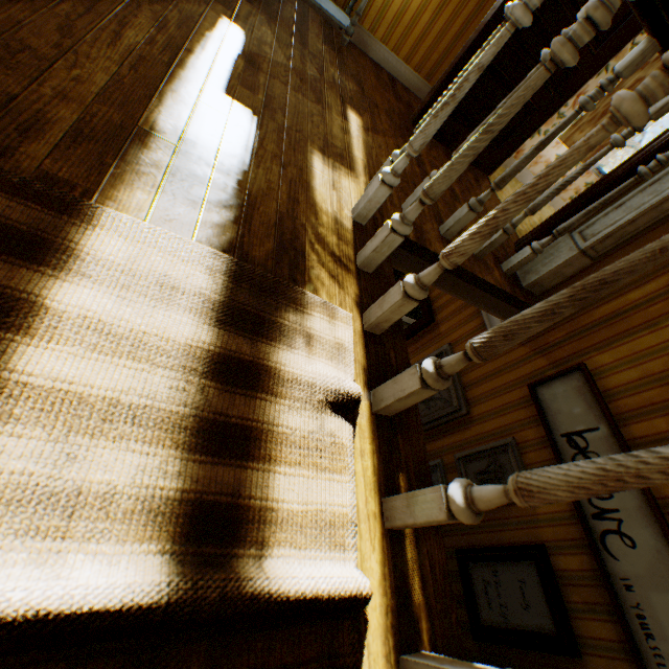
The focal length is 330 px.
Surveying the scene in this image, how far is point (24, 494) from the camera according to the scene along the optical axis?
1.88 feet

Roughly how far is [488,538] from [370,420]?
7.38 feet

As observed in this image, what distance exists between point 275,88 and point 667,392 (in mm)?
2910

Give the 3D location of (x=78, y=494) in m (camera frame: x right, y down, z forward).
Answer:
(-0.47, 0.29, 0.61)

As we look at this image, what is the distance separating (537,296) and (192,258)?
2.69 metres

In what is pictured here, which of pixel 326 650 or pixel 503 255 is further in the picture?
pixel 503 255

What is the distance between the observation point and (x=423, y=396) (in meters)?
1.04

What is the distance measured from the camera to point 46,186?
0.87m

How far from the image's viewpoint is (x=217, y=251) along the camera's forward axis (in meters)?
1.08

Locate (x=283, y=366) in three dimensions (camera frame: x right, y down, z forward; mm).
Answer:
(-148, 93, 976)

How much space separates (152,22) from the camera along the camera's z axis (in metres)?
1.59

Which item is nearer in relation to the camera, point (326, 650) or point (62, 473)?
point (62, 473)

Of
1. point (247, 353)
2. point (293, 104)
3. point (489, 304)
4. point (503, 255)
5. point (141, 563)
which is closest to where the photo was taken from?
point (141, 563)

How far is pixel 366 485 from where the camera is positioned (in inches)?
38.4

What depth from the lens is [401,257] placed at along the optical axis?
6.81 feet

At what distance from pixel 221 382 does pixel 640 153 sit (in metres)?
3.22

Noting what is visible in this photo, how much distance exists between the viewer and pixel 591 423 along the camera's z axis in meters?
2.21

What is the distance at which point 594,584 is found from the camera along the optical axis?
200 centimetres

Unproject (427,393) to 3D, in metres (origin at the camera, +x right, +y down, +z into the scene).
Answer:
(0.28, 0.18, 1.02)

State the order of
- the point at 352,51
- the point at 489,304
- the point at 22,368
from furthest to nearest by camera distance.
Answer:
the point at 352,51
the point at 489,304
the point at 22,368

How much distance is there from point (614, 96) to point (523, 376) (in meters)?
2.36

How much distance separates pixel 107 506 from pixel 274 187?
50.8 inches
